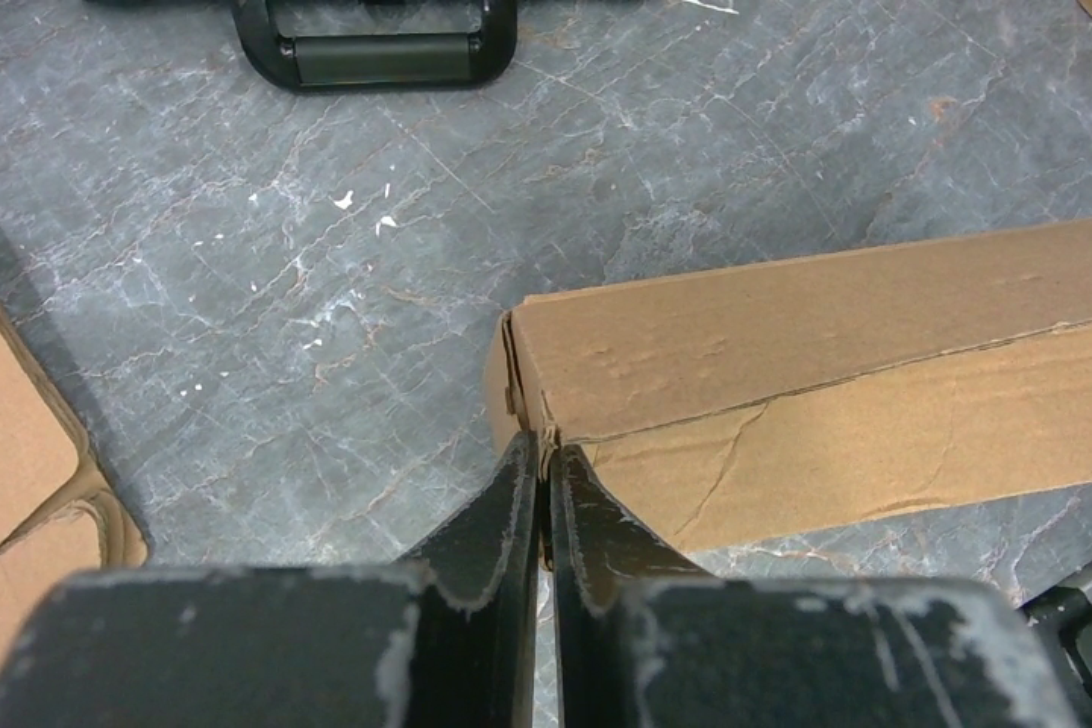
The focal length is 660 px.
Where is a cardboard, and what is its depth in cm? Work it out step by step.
Position in the image: (1013, 364)
Edge pixels: (828, 256), (866, 518)
Span in pixels = √((866 - 828)² + (518 - 256)²) = 265 px
Physical span ≈ 7.0 cm
Depth = focal length × physical span / span in pixels = 660 × 7.0 / 265 = 17.4 cm
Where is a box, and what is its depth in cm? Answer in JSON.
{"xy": [14, 516], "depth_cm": 28.4}
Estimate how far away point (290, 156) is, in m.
0.34
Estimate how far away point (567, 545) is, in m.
0.09
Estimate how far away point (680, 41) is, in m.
0.38
